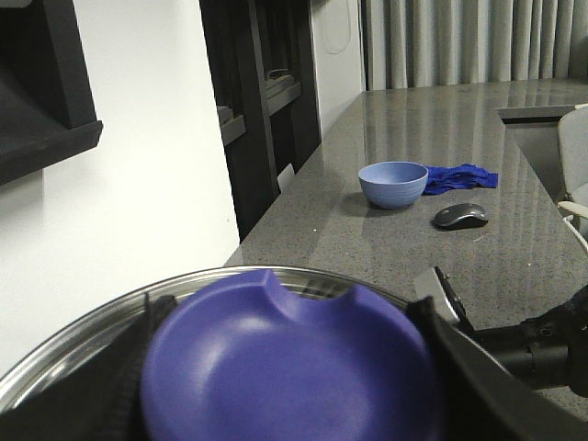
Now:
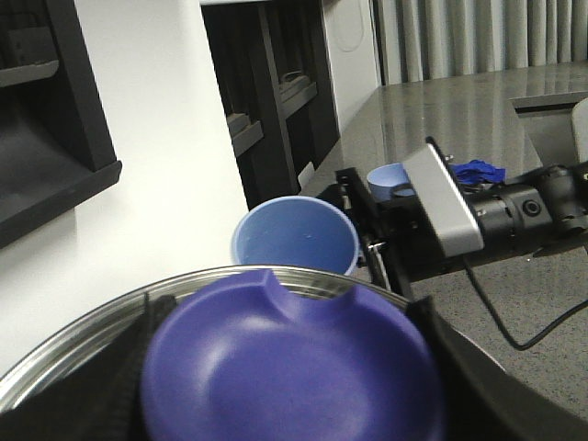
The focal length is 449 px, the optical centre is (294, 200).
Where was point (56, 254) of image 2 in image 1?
[17, 225]
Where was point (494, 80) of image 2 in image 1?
[478, 91]
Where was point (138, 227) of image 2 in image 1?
[114, 205]
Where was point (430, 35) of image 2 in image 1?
[416, 43]
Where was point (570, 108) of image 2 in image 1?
[556, 121]
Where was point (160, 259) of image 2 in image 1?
[136, 244]
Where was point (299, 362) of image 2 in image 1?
moved
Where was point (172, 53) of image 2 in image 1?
[162, 17]
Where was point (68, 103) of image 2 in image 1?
[43, 42]
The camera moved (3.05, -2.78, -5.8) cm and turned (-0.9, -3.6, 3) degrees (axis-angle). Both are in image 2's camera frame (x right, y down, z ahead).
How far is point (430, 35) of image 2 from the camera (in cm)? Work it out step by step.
In image 1: (416, 43)
Lens distortion: small
With the camera's turn undone = (416, 43) rotated by (0.9, 3.6, -3) degrees = (439, 25)
Disparity in y = 25 - 35 = -10 px
Pixels from centre = 25 - 200 = -175 px
Depth = (focal length · move down - pixels from centre · move ahead) / disparity = (449 · (-2.78) - (-175) · (-5.8)) / (-10) = (-1248.22 - 1015) / (-10) = -2263.22 / (-10) = 226.3 cm
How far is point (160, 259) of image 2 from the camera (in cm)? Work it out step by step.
In image 1: (136, 244)
Lens distortion: small
With the camera's turn undone = (136, 244) rotated by (0.9, 3.6, -3) degrees = (170, 243)
Disparity in y = 243 - 259 = -16 px
Pixels from centre = 243 - 200 = 43 px
Depth = (focal length · move down - pixels from centre · move ahead) / disparity = (449 · (-2.78) - 43 · (-5.8)) / (-16) = (-1248.22 - (-249.4)) / (-16) = -998.82 / (-16) = 62.4 cm
